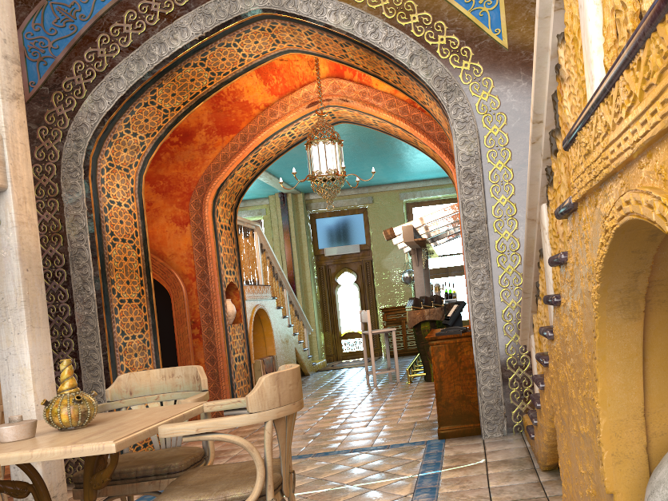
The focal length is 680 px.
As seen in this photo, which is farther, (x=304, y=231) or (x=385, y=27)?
(x=304, y=231)

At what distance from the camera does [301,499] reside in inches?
206

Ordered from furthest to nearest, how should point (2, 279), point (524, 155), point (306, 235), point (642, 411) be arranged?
point (306, 235)
point (524, 155)
point (2, 279)
point (642, 411)

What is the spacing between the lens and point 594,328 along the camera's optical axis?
85.5 inches

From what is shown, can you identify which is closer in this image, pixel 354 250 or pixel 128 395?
pixel 128 395

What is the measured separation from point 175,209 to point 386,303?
8207mm

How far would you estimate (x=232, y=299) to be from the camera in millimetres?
11272

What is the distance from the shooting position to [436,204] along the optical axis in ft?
58.2

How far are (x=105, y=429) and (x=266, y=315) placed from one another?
9.22 m

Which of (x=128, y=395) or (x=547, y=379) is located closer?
(x=547, y=379)

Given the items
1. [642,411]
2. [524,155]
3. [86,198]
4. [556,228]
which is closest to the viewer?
[642,411]

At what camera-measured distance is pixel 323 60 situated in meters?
9.98

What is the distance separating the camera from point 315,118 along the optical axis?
35.2ft

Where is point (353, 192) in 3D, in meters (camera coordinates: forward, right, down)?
(17.96, 0.51, -1.49)

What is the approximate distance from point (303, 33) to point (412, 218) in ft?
35.2

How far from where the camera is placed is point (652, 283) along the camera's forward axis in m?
2.06

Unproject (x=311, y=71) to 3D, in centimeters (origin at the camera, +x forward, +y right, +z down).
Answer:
(1008, -32, -250)

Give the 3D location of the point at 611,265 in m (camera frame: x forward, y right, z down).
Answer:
(1.96, 0.84, 0.04)

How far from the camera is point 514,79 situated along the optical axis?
6.62m

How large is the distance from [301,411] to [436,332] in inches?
129

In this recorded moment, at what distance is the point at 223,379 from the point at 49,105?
4.43 m

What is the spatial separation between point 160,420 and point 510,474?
9.29ft

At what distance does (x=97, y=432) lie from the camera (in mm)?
3276
